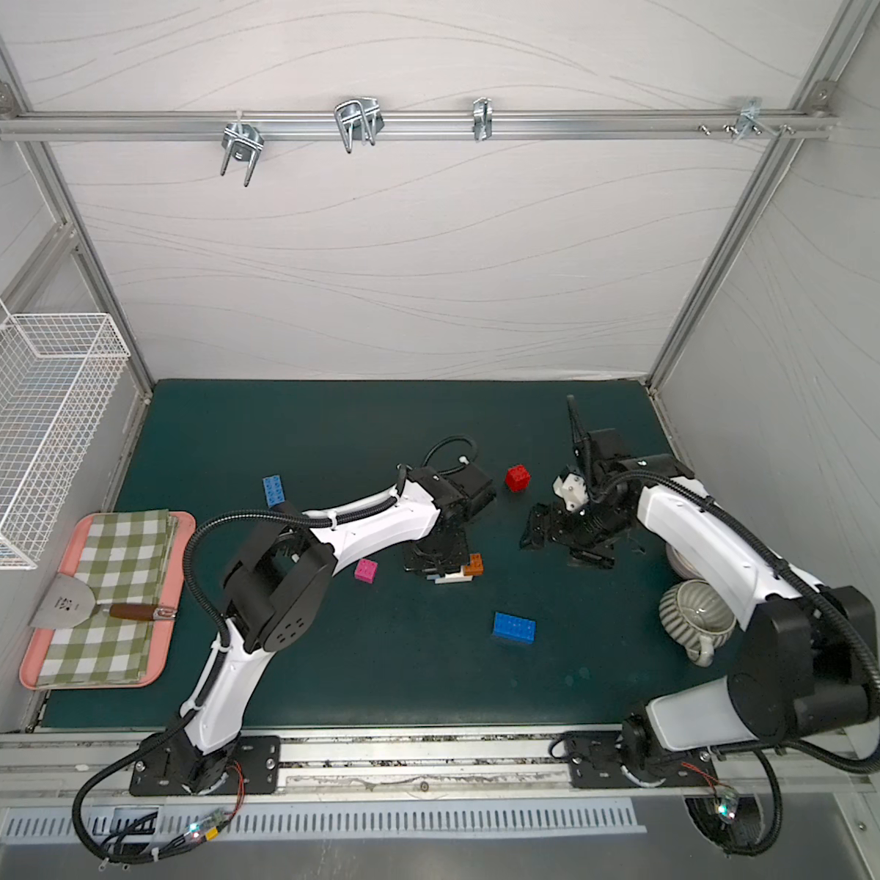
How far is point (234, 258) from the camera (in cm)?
103.3
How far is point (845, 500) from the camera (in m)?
0.78
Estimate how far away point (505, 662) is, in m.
0.86
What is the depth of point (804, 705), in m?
0.44
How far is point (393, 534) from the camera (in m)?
0.62
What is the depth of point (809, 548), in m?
0.78
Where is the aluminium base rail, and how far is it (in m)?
(427, 761), 0.763 m
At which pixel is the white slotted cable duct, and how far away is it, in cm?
(595, 815), 71.8 cm
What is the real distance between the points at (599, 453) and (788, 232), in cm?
55.9
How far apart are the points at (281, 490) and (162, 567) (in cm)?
24.7
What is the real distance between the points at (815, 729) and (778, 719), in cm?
2.9
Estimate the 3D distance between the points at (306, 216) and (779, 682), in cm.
92.2
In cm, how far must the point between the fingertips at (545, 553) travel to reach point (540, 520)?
9.7
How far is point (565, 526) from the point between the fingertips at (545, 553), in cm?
10.4
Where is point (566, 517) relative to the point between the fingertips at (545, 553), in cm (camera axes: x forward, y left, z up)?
-7.8, -0.7, 7.0
